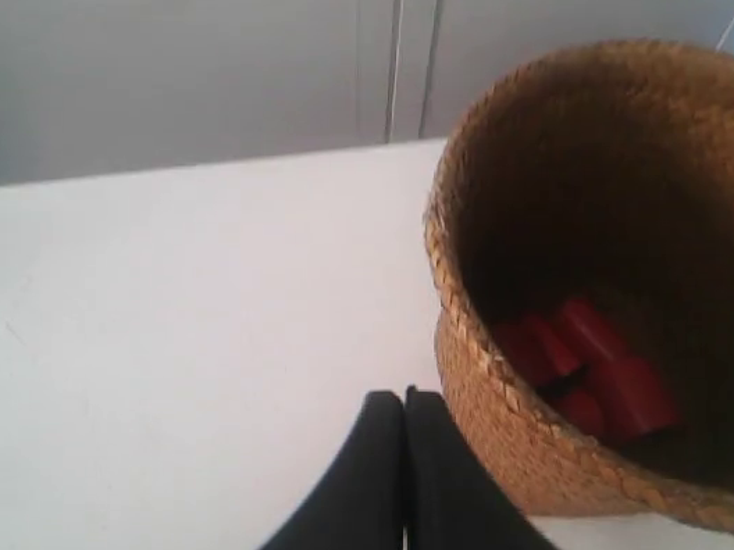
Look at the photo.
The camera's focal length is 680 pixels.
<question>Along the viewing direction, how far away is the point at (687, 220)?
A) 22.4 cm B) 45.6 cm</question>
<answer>B)</answer>
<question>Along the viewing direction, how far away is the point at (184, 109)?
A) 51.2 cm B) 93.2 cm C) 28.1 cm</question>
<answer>B)</answer>
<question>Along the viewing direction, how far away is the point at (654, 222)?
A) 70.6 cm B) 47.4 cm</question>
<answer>B)</answer>
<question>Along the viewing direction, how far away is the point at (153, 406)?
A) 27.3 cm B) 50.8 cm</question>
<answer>B)</answer>
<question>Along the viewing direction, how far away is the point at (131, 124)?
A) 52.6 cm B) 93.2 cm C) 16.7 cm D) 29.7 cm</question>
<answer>B)</answer>
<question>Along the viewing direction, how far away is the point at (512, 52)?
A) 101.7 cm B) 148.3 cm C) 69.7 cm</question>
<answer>A)</answer>
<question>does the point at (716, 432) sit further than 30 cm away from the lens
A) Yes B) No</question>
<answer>A)</answer>
